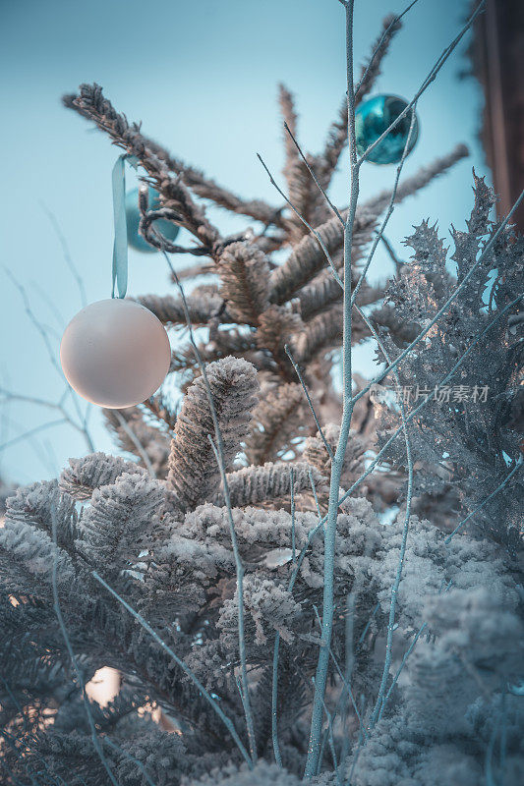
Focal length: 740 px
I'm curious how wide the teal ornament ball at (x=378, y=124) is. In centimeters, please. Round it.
Approximately 6 cm
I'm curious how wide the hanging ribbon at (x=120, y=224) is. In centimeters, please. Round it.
Approximately 1 cm
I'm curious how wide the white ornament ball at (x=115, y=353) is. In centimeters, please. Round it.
Approximately 8 cm
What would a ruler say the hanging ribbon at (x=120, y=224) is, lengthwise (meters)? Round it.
Approximately 0.12 m
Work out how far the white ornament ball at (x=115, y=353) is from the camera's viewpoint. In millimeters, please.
Approximately 527 mm
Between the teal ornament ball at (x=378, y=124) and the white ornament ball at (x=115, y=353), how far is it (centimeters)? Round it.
Approximately 39 cm
